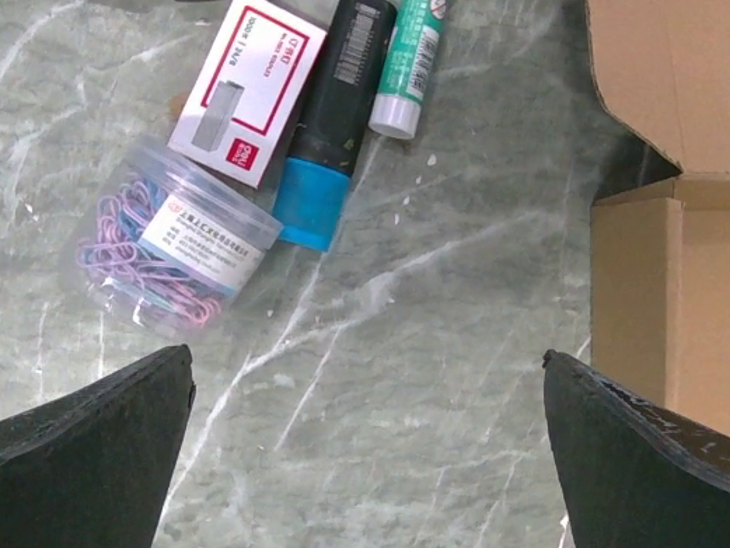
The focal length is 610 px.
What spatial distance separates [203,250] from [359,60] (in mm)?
101

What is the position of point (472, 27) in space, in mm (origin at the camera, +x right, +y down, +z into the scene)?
(47, -108, 264)

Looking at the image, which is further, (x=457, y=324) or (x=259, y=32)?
(x=457, y=324)

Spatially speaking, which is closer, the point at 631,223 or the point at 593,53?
the point at 593,53

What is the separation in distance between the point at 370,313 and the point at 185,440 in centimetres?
9.4

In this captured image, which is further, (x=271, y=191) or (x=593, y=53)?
(x=271, y=191)

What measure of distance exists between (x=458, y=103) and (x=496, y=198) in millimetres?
45

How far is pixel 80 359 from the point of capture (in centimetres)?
24.7

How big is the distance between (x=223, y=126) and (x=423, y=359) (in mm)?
128

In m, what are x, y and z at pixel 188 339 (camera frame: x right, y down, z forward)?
(-0.072, 0.027, 0.252)

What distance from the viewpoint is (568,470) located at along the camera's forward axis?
0.412ft

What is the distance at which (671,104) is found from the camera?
21.7 cm

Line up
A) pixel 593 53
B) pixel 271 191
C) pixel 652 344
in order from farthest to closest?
pixel 271 191, pixel 652 344, pixel 593 53

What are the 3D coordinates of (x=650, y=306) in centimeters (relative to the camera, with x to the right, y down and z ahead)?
(11.1, 1.2, 22.8)

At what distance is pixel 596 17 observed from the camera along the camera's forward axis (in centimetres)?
19.0

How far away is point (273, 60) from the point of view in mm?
238

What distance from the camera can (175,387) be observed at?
139 mm

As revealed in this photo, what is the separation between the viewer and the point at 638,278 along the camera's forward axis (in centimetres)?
23.6

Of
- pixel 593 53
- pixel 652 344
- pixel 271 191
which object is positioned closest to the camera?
pixel 593 53

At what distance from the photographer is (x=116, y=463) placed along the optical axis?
0.11 m

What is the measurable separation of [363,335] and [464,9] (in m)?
0.15

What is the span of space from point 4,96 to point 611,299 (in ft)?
0.85

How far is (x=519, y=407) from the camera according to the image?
27.5 centimetres
